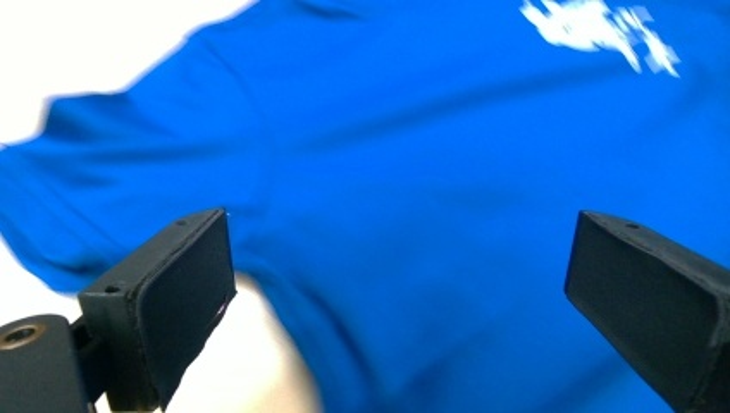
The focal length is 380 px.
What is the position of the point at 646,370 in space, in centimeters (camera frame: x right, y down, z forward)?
(5.0, 2.9, 6.6)

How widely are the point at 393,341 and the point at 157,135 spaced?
139mm

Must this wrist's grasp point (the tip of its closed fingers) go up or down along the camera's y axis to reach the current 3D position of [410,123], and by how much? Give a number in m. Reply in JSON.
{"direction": "up", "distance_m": 0.048}

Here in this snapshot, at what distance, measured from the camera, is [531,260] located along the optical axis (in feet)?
0.486

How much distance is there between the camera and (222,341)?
12.8 centimetres

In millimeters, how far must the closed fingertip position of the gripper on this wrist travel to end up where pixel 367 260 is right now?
35

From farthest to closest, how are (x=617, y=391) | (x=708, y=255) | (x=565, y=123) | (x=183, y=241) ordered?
1. (x=565, y=123)
2. (x=708, y=255)
3. (x=617, y=391)
4. (x=183, y=241)

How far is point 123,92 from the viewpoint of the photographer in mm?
186

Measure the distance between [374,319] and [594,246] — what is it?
79 millimetres

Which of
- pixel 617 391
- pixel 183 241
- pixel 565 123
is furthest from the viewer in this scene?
pixel 565 123

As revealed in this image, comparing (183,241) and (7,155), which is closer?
(183,241)

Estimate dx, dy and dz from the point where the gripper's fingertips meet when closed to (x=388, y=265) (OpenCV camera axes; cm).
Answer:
(-0.1, 1.5, 3.1)

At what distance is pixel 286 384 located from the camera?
0.122 meters

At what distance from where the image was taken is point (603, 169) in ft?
0.570

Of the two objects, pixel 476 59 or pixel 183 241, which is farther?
pixel 476 59

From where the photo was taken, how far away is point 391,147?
0.573ft

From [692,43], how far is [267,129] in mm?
262

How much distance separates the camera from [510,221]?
0.157 meters

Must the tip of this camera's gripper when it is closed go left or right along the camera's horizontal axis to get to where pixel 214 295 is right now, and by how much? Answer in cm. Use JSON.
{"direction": "left", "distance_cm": 4.3}

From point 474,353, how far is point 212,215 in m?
0.098

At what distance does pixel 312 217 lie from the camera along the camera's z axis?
0.502ft

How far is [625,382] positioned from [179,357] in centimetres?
14.0

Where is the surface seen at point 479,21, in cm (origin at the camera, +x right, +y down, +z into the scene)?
(7.1, -11.6, 23.2)

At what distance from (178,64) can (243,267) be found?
0.414ft

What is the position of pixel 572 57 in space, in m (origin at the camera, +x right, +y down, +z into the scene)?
(0.121, -0.087, 0.216)

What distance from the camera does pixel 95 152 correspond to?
164 millimetres

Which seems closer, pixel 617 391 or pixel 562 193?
pixel 617 391
